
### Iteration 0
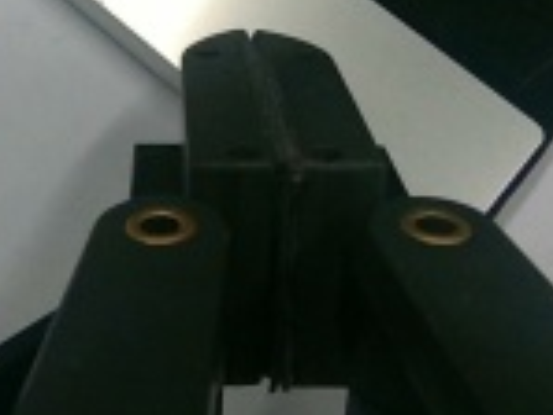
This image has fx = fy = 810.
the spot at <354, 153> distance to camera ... 79 mm.
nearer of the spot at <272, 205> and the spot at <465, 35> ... The spot at <272, 205>.

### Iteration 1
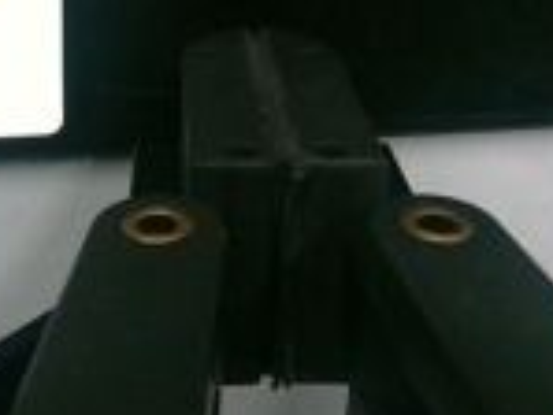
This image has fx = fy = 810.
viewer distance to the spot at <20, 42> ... 114 mm.
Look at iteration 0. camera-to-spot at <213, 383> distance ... 60 mm.
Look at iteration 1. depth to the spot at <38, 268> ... 103 mm.
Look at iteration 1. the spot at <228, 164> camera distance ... 77 mm.
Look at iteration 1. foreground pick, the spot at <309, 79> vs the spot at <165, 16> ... The spot at <309, 79>.
